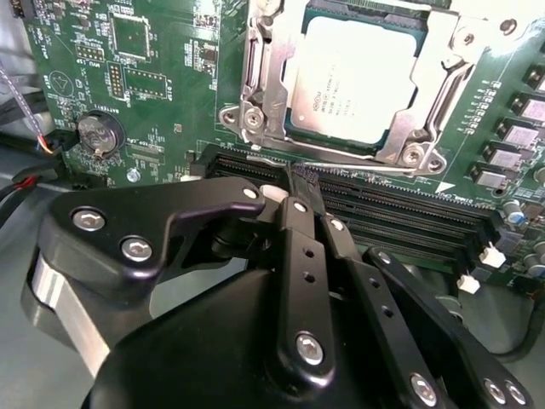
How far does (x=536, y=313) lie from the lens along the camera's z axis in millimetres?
161

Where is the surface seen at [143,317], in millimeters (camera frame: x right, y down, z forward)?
(-27, 25, 71)

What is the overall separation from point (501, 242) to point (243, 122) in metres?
0.12

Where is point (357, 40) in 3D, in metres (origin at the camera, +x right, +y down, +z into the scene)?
(0.030, -0.057, 0.118)

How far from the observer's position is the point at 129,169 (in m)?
0.19

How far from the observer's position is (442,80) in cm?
12.3

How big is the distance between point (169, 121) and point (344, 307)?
0.392ft

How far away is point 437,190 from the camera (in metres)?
0.16

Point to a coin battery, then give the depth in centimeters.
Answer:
(96, 135), 16.9 centimeters

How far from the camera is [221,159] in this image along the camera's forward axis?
163 mm

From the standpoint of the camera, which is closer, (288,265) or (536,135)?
(288,265)

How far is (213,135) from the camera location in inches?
6.41

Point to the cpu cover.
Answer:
[447,60]

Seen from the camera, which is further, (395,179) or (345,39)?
(395,179)

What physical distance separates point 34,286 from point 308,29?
114mm

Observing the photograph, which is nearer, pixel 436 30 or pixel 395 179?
pixel 436 30

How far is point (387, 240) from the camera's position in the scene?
0.18 metres

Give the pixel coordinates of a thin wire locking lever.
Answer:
(366,166)

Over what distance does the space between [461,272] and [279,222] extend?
11.2 centimetres

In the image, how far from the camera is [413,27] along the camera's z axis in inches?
4.49
